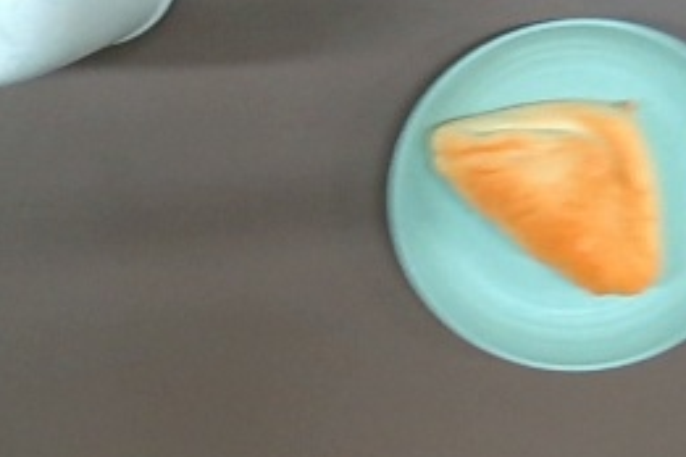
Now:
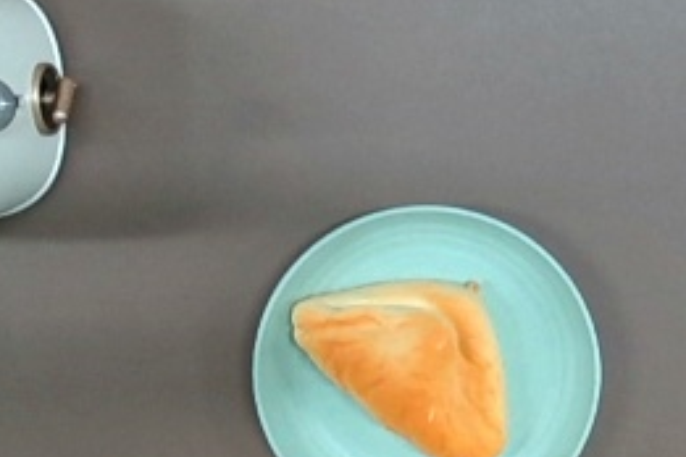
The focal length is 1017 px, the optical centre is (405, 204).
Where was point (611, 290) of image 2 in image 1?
out of view
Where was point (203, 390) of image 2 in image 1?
[337, 221]
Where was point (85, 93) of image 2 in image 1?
out of view
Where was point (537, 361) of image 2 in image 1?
out of view
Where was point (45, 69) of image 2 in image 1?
out of view
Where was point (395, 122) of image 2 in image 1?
out of view
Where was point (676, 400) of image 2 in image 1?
out of view
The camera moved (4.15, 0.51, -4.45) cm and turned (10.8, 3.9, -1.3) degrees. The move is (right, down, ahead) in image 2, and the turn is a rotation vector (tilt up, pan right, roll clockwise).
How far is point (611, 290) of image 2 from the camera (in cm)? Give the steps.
Same point in image 1: out of view, so can't triangulate
Depth ≈ 59.4 cm
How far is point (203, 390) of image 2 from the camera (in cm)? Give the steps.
Same point in image 1: (337, 221)
Lens distortion: small
Without the rotation = (337, 221) rotated by (-10.8, -3.9, 1.3) degrees = (262, 414)
Shift in x = 262 − 203 = 59 px
Pixels from centre = 262 − 405 = -143 px
Depth = (focal length × move right − pixels from centre × move ahead) / shift = (1017 × 4.15 − (-143) × (-4.45)) / 59 = (4220.55 − 636.35) / 59 = 3584.2 / 59 = 60.7 cm
